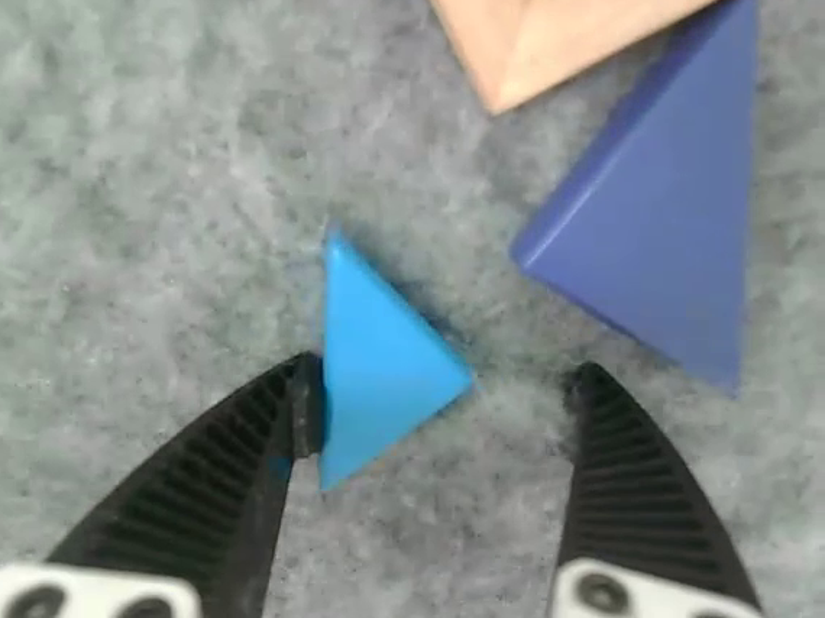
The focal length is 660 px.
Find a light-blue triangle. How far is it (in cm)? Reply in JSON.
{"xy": [377, 365], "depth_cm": 10.9}
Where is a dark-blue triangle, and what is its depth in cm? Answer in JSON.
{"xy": [666, 249], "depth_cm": 10.2}
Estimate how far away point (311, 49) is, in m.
0.094
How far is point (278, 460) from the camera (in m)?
0.102
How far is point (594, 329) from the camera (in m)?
0.116
